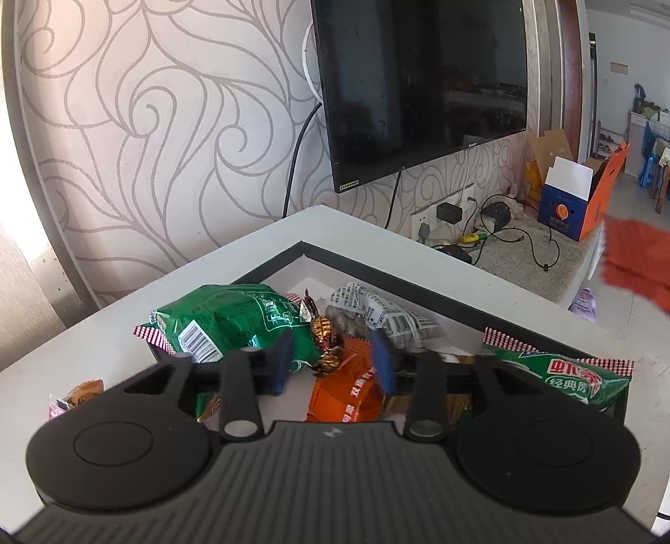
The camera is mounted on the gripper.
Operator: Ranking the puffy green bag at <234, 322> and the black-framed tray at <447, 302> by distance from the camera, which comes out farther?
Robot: That's the black-framed tray.
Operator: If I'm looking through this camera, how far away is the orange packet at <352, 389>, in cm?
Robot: Close to 15.2 centimeters.
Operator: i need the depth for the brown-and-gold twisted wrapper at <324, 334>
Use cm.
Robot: I'd say 17.7 centimeters.
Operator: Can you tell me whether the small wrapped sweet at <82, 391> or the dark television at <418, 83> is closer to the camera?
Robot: The closer one is the small wrapped sweet.
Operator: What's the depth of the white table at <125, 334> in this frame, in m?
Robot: The depth is 0.276 meters.
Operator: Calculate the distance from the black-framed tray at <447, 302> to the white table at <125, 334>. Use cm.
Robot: Roughly 31.3 centimeters in a straight line.
